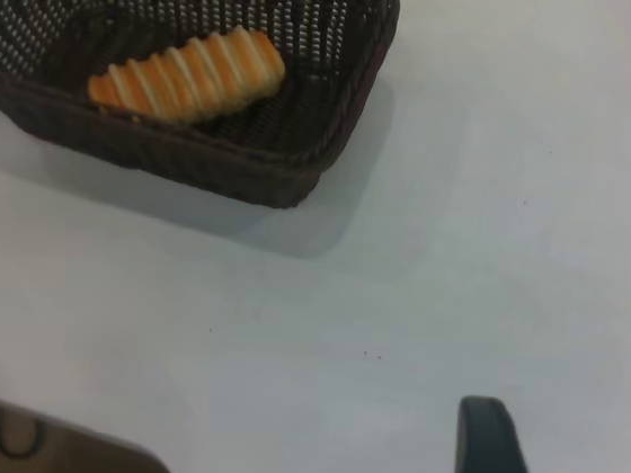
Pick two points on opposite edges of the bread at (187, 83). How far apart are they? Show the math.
Actual size ≈ 5.4 cm
Edges: (177, 49), (199, 121)
Size in the image = sqrt((199 - 177)^2 + (121 - 49)^2) = 75 px
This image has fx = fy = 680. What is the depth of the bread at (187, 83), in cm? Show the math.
Depth = focal length * actual size / size in the image = 680 * 5.4 / 75 = 49.0 cm
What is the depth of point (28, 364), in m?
0.441
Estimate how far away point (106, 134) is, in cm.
46.0
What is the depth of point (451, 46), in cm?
60.7
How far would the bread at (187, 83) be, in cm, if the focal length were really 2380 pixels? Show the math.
Depth = focal length * actual size / size in the image = 2380 * 5.4 / 75 = 171.4 cm
